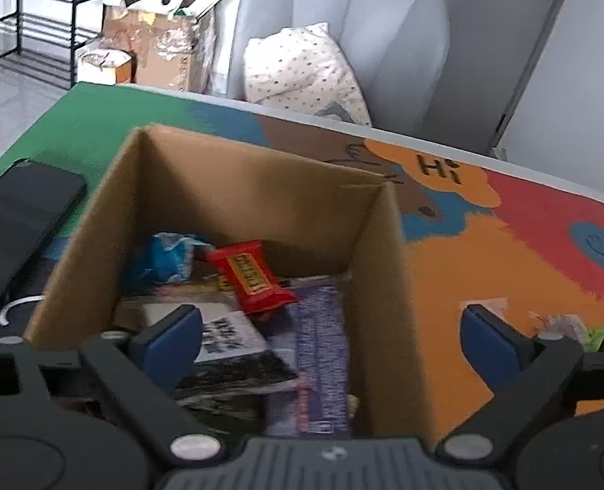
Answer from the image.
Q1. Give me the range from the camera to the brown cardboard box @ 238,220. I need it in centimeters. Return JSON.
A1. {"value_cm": 29.3}

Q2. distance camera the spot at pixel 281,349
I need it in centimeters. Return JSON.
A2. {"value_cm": 23.5}

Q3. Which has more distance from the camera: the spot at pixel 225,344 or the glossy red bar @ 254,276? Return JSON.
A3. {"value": "glossy red bar @ 254,276"}

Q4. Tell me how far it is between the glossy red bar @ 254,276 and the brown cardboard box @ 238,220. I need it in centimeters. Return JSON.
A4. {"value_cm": 4.6}

